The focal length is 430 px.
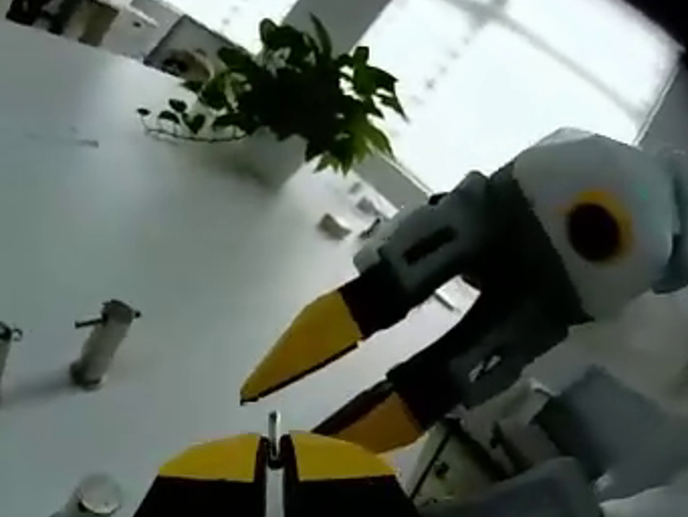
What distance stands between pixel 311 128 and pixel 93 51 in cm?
66.5

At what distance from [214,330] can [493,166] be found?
2.275 metres

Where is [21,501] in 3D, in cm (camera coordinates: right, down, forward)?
(-15.5, 12.7, 14.2)

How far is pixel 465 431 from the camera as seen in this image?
2245mm

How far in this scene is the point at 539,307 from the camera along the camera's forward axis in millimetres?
171

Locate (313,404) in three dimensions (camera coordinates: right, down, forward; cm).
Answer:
(-2.6, 14.1, 39.4)

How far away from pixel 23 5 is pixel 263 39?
322.1 centimetres

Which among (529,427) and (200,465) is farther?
(529,427)

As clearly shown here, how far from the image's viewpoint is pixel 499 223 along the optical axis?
17.3 centimetres

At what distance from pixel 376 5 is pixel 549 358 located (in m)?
2.394

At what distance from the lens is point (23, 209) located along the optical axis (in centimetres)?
30.5

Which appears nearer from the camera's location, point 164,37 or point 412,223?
point 412,223

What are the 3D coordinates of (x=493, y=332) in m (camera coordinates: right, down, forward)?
(0.061, 0.029, 0.164)

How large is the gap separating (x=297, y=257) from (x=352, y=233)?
1.248ft

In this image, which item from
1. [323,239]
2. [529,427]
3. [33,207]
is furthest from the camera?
[529,427]

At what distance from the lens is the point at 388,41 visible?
8.213 ft

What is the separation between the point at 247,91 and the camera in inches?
31.64

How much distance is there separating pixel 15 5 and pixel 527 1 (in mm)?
3810

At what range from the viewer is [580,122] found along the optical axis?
2.139m

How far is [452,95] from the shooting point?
2.391m

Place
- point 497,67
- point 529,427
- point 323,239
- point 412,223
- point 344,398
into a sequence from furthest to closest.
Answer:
point 497,67 → point 529,427 → point 323,239 → point 344,398 → point 412,223

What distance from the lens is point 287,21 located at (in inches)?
106.64
